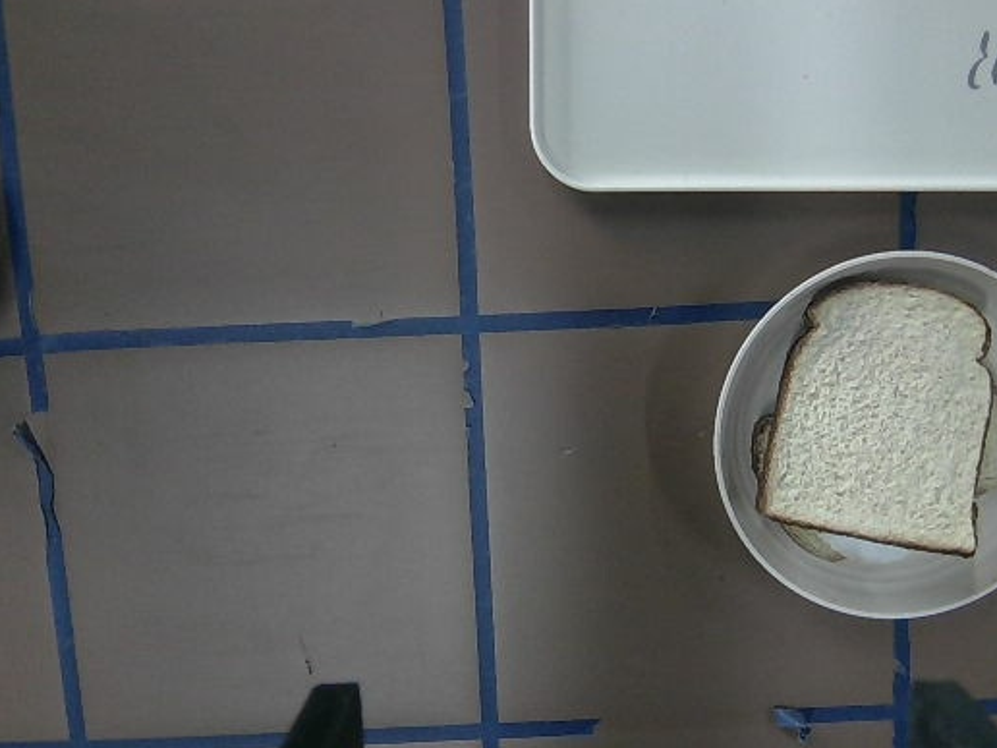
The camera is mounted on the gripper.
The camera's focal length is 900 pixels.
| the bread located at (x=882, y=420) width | 104 mm. |
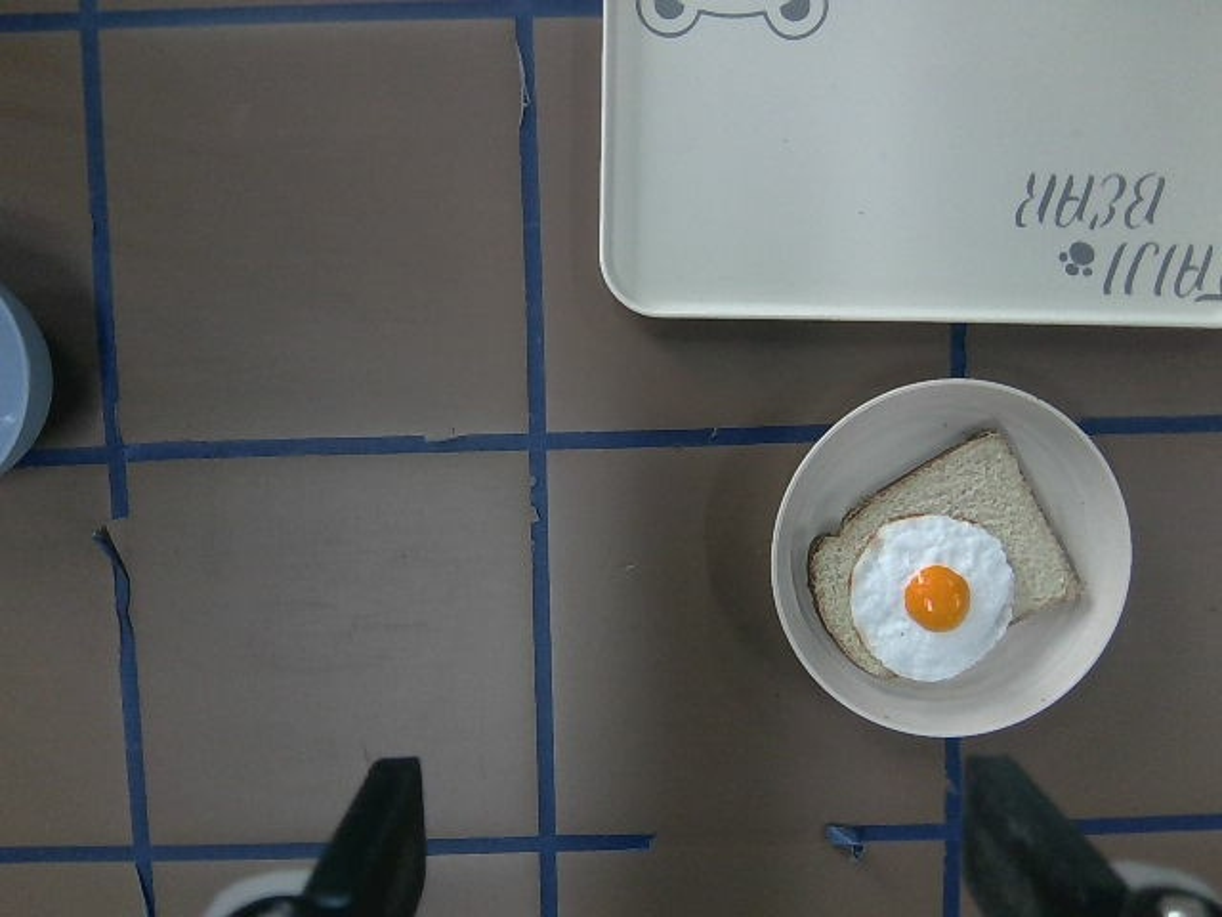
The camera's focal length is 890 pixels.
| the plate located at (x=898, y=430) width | 197 mm. |
